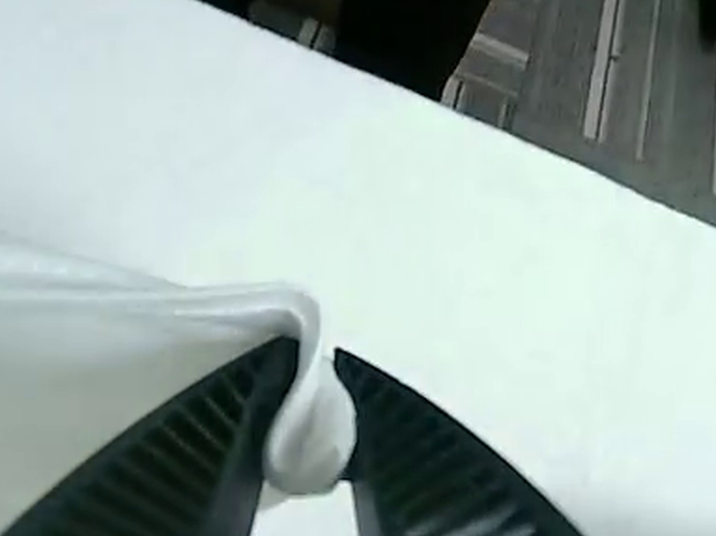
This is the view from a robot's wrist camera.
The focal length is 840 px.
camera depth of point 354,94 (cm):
33.5
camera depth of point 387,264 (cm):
30.2
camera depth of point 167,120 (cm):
30.7
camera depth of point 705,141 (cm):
136.7
